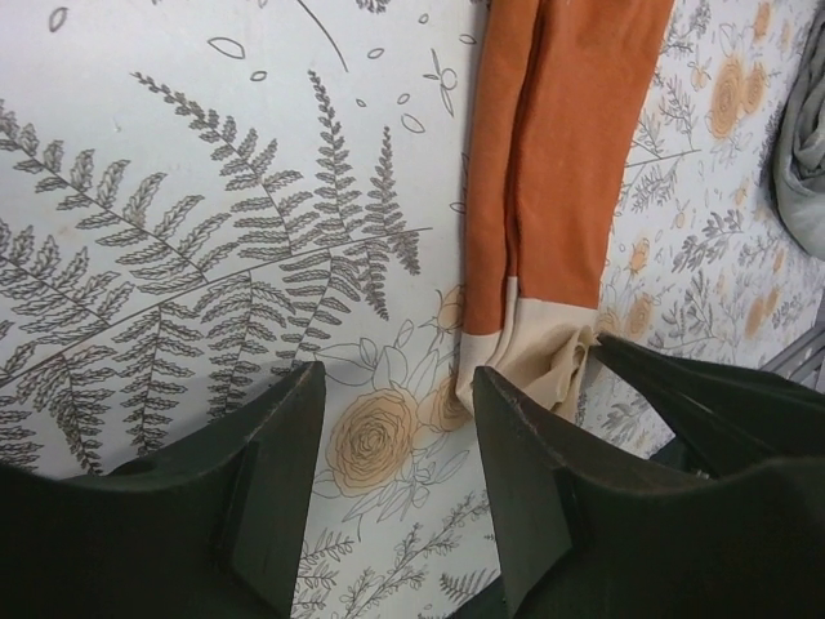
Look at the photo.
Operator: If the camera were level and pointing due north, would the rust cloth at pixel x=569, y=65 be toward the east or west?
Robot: east
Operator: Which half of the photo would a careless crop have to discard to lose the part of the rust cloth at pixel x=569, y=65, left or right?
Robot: right
